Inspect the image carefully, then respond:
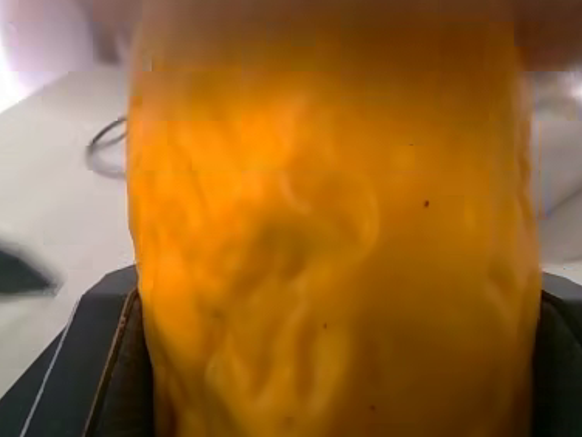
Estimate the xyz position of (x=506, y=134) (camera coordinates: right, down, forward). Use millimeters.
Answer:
(22, -9, 67)

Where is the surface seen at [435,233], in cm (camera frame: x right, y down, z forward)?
(1.4, 0.2, 6.2)

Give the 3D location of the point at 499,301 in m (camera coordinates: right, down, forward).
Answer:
(0.022, 0.009, 0.066)

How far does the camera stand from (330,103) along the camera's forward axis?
0.06 m

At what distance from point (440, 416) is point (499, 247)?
0.02 m

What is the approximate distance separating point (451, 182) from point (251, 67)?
2.4cm

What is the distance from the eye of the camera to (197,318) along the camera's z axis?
0.214 ft

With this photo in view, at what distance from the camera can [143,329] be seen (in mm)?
74

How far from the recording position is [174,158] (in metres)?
0.07

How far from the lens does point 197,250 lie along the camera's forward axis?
0.07 m

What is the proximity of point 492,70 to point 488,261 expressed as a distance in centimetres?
2.0

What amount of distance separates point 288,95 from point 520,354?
1.51 inches

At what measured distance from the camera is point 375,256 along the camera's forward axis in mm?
61

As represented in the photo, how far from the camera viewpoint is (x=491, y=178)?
6.5cm

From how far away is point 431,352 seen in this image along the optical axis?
63 millimetres

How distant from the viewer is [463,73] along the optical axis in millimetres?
65
